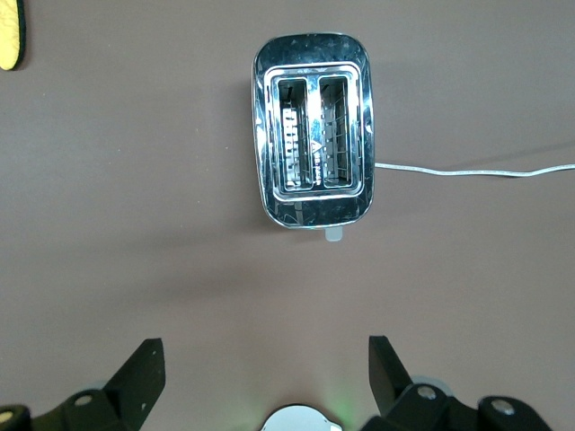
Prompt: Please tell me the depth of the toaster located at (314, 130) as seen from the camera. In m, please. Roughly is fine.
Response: roughly 0.45 meters

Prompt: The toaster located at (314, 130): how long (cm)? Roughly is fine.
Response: roughly 24 centimeters

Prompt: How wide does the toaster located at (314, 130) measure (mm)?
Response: roughly 151 millimeters

